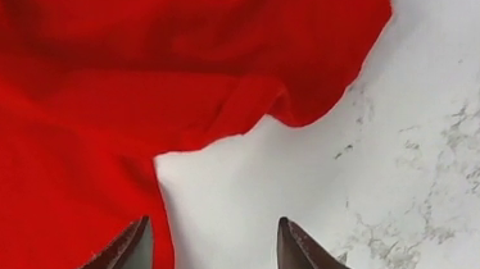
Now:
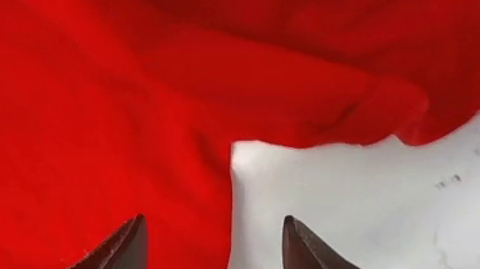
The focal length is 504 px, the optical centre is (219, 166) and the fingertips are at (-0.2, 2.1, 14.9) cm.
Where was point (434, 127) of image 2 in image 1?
[314, 108]
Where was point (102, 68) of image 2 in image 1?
[26, 120]
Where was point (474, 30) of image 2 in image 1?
[322, 23]
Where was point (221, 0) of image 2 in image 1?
[105, 44]
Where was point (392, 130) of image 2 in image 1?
[260, 116]
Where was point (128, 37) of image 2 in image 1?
[32, 91]
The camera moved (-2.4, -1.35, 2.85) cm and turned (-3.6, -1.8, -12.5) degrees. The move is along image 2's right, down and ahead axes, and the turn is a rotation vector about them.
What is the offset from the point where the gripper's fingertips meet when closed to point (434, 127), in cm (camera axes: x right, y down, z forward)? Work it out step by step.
Same point in image 1: (314, 108)
Lens distortion: small
Corrected for the turn = (314, 108) rotated by (3.6, 1.8, 12.5) degrees = (345, 99)
Parallax in x = 345 − 434 = -89 px
Pixels from centre = 345 − 219 = 126 px
Depth = (focal length × move right − pixels from centre × move ahead) / parallax = (504 × (-2.4) − 126 × 2.85) / (-89) = (-1209.6 − 359.1) / (-89) = -1568.7 / (-89) = 17.6 cm
Right of the camera = (x − centre x) × depth / focal length = (434 − 219) × 17.6 / 504 = 7.5 cm
Down from the camera = (y − centre y) × depth / focal length = (127 − 166) × 17.6 / 504 = -1.4 cm
From the fingertips = (right, down, depth) − fingertips = (7.5, -1.4, 17.6) − (-0.2, 2.1, 14.9) = (7.7, -3.5, 2.7) cm
Would the fingertips close on that exact spot? no
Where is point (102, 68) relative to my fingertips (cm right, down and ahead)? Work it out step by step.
Same point in image 1: (26, 120)
Lens distortion: small
Corrected for the turn = (26, 120) rotated by (3.6, 1.8, 12.5) degrees = (60, 50)
Parallax in x = 60 − 102 = -42 px
Pixels from centre = 60 − 219 = -159 px
Depth = (focal length × move right − pixels from centre × move ahead) / parallax = (504 × (-2.4) − (-159) × 2.85) / (-42) = (-1209.6 − (-453.15)) / (-42) = -756.45 / (-42) = 18.0 cm
Right of the camera = (x − centre x) × depth / focal length = (102 − 219) × 18.0 / 504 = -4.2 cm
Down from the camera = (y − centre y) × depth / focal length = (68 − 166) × 18.0 / 504 = -3.5 cm
From the fingertips = (right, down, depth) − fingertips = (-4.2, -3.5, 18.0) − (-0.2, 2.1, 14.9) = (-4.0, -5.6, 3.1) cm
Would the fingertips close on that exact spot? no
